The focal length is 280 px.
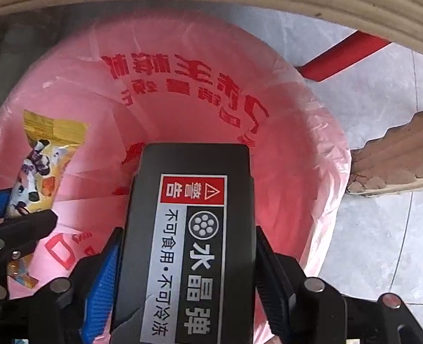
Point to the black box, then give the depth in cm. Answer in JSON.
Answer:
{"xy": [186, 256], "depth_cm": 9.9}

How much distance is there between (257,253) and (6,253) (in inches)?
4.25

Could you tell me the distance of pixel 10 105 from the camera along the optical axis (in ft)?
0.565

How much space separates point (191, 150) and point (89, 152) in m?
0.207

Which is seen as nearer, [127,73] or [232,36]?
[232,36]

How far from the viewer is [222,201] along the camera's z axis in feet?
0.357

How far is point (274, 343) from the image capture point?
313 mm

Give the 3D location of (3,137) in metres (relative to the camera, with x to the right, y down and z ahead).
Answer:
(-0.169, -0.027, 0.175)

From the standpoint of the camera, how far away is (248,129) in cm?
23.9

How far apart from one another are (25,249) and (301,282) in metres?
0.124

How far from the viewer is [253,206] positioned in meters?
0.108

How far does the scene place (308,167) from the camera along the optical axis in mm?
156

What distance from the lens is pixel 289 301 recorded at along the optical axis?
0.244 ft

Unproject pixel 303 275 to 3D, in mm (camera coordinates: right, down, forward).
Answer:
(32, 36, 86)

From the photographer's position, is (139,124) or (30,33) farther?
(30,33)

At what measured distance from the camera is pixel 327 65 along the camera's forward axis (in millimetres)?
382

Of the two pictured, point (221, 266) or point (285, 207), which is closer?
point (221, 266)
